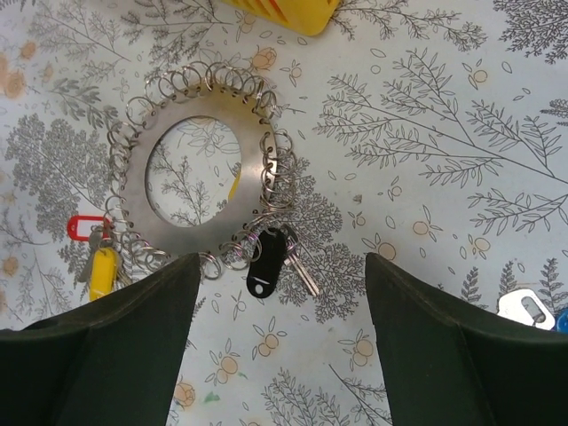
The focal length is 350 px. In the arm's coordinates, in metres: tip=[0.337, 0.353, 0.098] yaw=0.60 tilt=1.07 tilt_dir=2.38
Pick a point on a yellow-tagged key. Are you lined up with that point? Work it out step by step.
Yellow-tagged key: pixel (105, 262)
Spot straight below the gripper: (327, 265)
Offset right in the picture: about -0.183 m
Offset up in the picture: about 0.003 m
Picture right, in the arm's axes = (cos(yaw), sin(yaw)) = (cos(0.60), sin(0.60)) = (0.825, 0.565)
Picture up, in the arm's axes = (-sin(yaw), cos(yaw)) = (-0.565, 0.825)
Move = offset right * picture right + offset up * picture up = -0.183 * (0.825, 0.565) + 0.003 * (-0.565, 0.825) = (-0.153, -0.101) m
Goal = tip + move = (0.337, 0.353) + (-0.153, -0.101) = (0.184, 0.252) m
Distance to move = sqrt((-0.153)^2 + (-0.101)^2) = 0.183 m
Lined up (within 0.02 m)? 0.183 >= 0.02, so no
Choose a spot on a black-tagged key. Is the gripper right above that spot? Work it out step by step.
Black-tagged key: pixel (263, 271)
Spot straight below the gripper: (327, 265)
Offset right in the picture: about -0.044 m
Offset up in the picture: about -0.004 m
Picture right, in the arm's axes = (cos(yaw), sin(yaw)) = (cos(0.60), sin(0.60)) = (0.825, 0.565)
Picture up, in the arm's axes = (-sin(yaw), cos(yaw)) = (-0.565, 0.825)
Move = offset right * picture right + offset up * picture up = -0.044 * (0.825, 0.565) + (-0.004) * (-0.565, 0.825) = (-0.034, -0.028) m
Goal = tip + move = (0.337, 0.353) + (-0.034, -0.028) = (0.303, 0.325) m
Distance to move = sqrt((-0.034)^2 + (-0.028)^2) = 0.044 m
Lined up (within 0.02 m)? 0.044 >= 0.02, so no
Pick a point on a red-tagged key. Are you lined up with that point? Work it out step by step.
Red-tagged key: pixel (80, 225)
Spot straight below the gripper: (327, 265)
Offset right in the picture: about -0.220 m
Offset up in the picture: about 0.035 m
Picture right, in the arm's axes = (cos(yaw), sin(yaw)) = (cos(0.60), sin(0.60)) = (0.825, 0.565)
Picture up, in the arm's axes = (-sin(yaw), cos(yaw)) = (-0.565, 0.825)
Move = offset right * picture right + offset up * picture up = -0.220 * (0.825, 0.565) + 0.035 * (-0.565, 0.825) = (-0.201, -0.095) m
Goal = tip + move = (0.337, 0.353) + (-0.201, -0.095) = (0.136, 0.258) m
Distance to move = sqrt((-0.201)^2 + (-0.095)^2) = 0.222 m
Lined up (within 0.02 m)? 0.222 >= 0.02, so no
